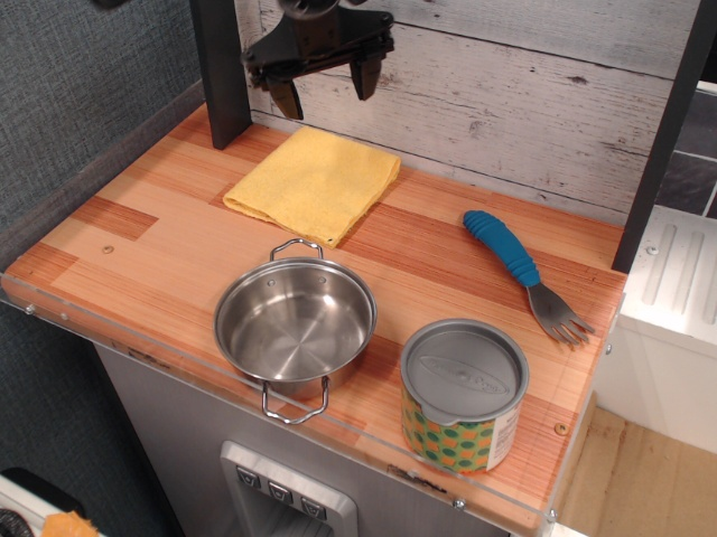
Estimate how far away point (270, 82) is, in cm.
45.4
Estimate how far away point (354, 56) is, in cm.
46.6
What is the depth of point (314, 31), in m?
0.421
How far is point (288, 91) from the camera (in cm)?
46.5
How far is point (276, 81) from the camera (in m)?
0.454
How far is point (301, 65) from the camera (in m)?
0.461
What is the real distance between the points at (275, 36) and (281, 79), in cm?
2.8
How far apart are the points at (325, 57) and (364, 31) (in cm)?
3.2
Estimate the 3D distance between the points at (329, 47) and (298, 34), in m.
0.027
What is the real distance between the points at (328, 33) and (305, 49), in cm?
1.9
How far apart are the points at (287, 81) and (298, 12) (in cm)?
6.5
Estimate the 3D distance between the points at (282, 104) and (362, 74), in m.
0.059
